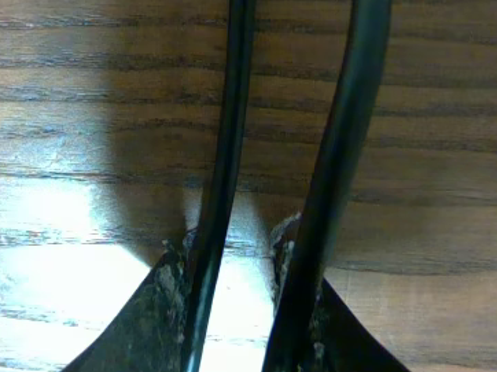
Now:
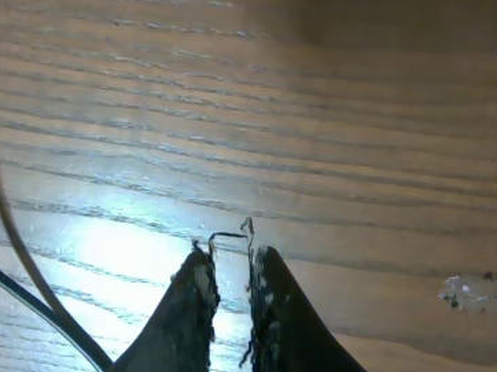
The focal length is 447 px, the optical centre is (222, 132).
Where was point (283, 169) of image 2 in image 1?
[470, 109]
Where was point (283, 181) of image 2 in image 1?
[470, 132]
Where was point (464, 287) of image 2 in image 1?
out of view
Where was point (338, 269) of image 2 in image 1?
out of view
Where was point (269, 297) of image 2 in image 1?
on the gripper
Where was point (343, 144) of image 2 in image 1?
out of view
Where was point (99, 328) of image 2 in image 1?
out of view
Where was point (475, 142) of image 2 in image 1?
out of view
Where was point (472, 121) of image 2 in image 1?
out of view
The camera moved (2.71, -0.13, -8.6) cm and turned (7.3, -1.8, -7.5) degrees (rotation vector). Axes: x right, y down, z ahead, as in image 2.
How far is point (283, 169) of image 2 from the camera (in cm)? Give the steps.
Same point in image 1: (470, 109)
Lens distortion: small
With the camera's turn undone = (470, 109) rotated by (-7.3, 1.8, 7.5) degrees = (487, 200)
Shift in x = 487 - 283 = 204 px
Pixels from centre = 487 - 222 = 265 px
Depth = (focal length * move right - pixels from centre * move ahead) / shift = (447 * 2.71 - 265 * (-8.6)) / 204 = (1211.37 - (-2279)) / 204 = 3490.37 / 204 = 17.1 cm
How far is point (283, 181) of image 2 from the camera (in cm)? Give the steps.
Same point in image 1: (470, 132)
Lens distortion: small
With the camera's turn undone = (470, 132) rotated by (-7.3, 1.8, 7.5) degrees = (486, 224)
Shift in x = 486 - 283 = 203 px
Pixels from centre = 486 - 222 = 264 px
Depth = (focal length * move right - pixels from centre * move ahead) / shift = (447 * 2.71 - 264 * (-8.6)) / 203 = (1211.37 - (-2270.4)) / 203 = 3481.77 / 203 = 17.2 cm
